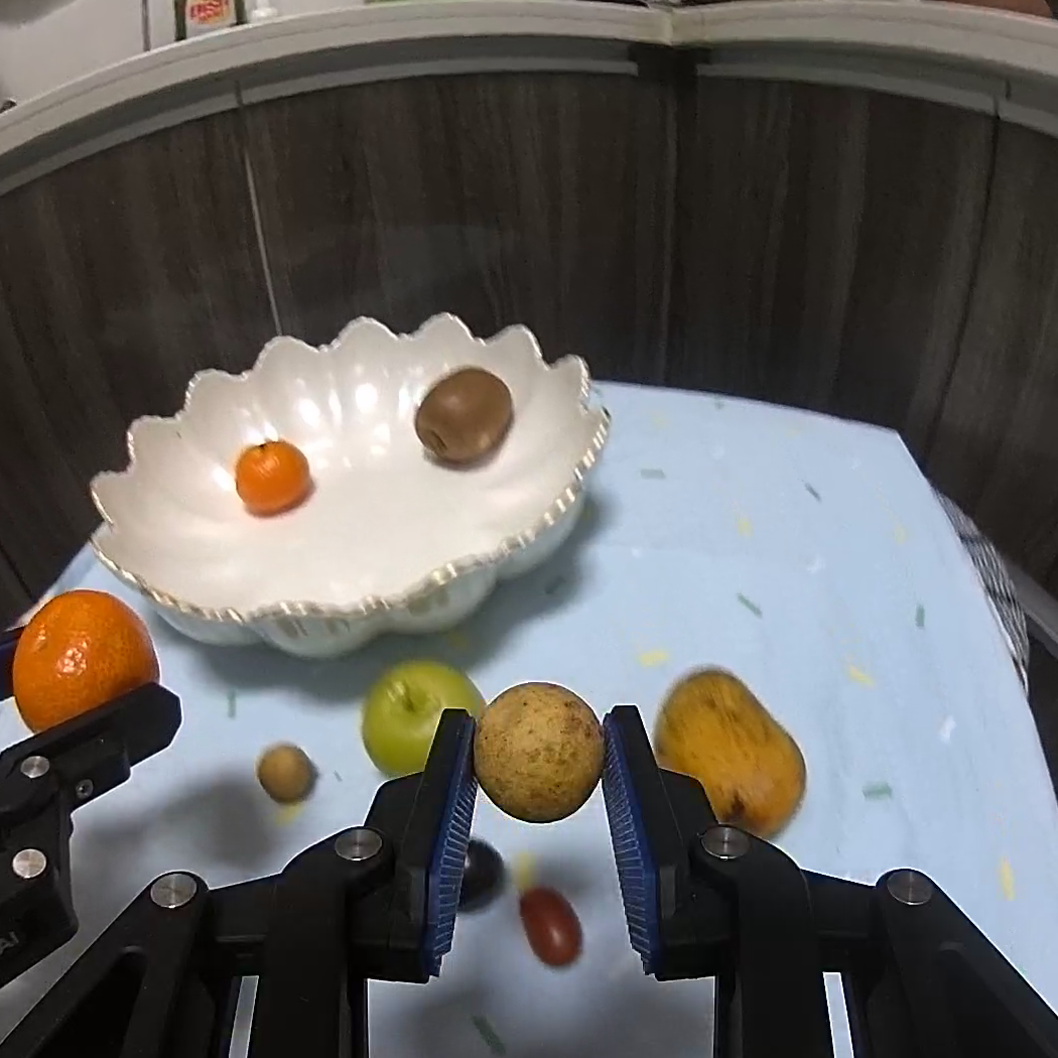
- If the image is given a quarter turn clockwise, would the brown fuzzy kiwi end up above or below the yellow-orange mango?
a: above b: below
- a: above
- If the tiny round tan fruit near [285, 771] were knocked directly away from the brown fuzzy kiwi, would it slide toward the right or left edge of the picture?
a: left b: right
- a: left
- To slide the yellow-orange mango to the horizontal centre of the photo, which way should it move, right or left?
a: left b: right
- a: left
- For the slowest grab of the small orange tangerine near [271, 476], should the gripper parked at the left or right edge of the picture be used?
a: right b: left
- a: right
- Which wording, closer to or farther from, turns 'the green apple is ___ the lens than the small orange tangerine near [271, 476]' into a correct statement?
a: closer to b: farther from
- a: closer to
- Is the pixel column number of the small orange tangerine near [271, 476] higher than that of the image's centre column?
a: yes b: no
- b: no
